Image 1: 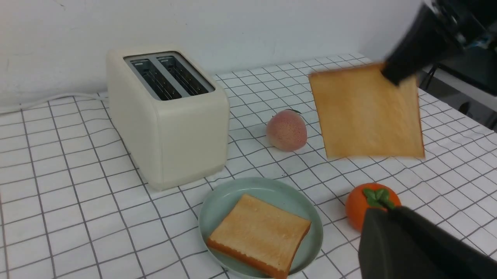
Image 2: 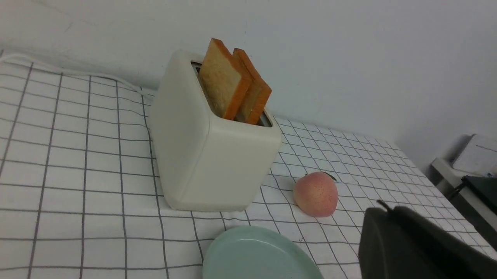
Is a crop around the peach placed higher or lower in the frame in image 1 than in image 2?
Higher.
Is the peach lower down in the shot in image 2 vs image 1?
Yes.
